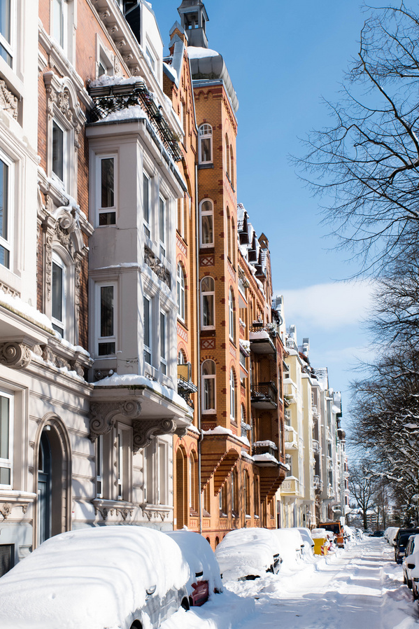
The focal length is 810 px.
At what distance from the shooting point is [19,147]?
12.6 meters

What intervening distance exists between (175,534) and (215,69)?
2835cm

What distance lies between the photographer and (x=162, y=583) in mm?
10726

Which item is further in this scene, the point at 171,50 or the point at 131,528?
the point at 171,50

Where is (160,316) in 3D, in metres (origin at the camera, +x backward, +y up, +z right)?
(-21.67, -0.06, -1.31)

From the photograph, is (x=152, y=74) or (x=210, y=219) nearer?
(x=152, y=74)

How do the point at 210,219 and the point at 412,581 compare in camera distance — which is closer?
the point at 412,581

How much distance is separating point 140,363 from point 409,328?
7.09 meters

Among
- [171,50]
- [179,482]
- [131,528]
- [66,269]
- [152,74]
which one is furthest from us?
[171,50]

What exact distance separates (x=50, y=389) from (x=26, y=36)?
6417 millimetres

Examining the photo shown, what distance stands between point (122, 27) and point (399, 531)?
96.1 feet

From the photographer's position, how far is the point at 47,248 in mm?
15888

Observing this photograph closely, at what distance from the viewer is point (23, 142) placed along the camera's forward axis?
12690 mm

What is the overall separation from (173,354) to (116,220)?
4.96 metres

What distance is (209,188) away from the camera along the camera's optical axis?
3547 centimetres

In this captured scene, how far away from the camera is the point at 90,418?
17.8 meters

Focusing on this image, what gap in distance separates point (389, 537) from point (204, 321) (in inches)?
1661

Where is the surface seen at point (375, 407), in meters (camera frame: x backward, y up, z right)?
(-43.84, -4.98, 8.96)

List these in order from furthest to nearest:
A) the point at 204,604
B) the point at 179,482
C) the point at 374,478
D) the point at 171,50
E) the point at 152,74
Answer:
the point at 374,478 → the point at 171,50 → the point at 179,482 → the point at 152,74 → the point at 204,604

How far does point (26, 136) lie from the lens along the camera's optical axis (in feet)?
42.2

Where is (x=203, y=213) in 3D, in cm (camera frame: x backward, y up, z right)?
(-3534, 442, -25)

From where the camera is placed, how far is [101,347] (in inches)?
728

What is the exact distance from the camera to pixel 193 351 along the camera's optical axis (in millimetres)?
32386
